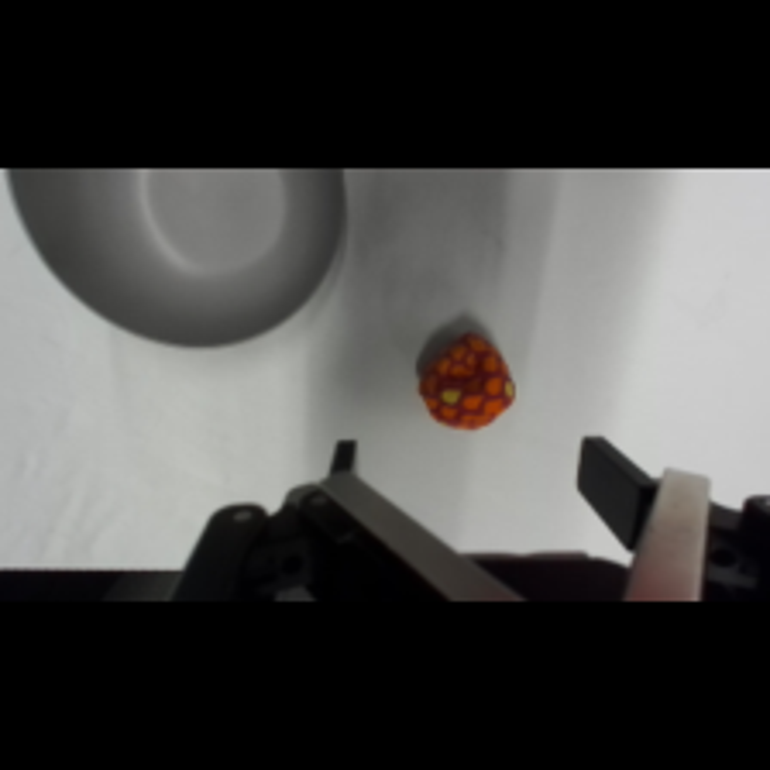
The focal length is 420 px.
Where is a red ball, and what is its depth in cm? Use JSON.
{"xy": [469, 383], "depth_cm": 27.1}
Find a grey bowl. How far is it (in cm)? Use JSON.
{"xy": [180, 249], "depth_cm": 28.5}
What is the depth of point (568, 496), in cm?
37.1
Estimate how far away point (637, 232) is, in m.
0.297
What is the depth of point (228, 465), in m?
0.346
